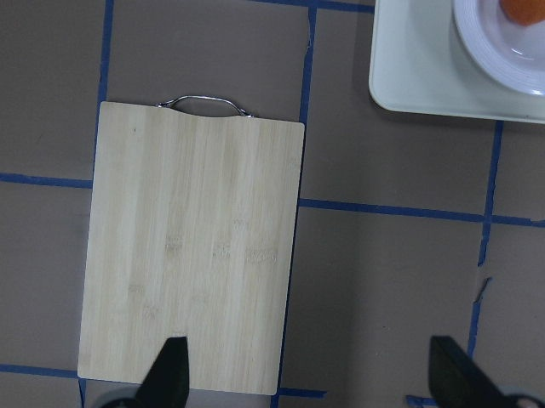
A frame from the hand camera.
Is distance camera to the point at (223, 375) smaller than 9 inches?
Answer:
no
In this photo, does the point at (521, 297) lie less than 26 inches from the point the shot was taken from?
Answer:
yes
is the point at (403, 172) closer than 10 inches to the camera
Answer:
no
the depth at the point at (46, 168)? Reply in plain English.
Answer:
I'd estimate 18.6 inches.
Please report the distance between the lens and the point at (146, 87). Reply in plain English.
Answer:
Around 18.5 inches.
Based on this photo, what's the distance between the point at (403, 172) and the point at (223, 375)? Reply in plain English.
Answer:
About 13.0 inches apart.
